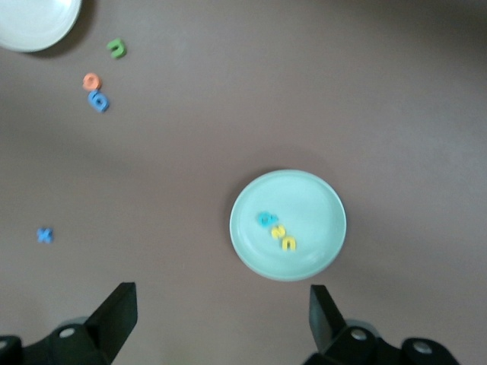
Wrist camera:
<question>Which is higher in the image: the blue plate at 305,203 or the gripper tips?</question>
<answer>the blue plate at 305,203</answer>
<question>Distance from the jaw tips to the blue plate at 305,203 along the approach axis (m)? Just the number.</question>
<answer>0.348</answer>
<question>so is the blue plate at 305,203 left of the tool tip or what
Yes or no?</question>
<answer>no</answer>
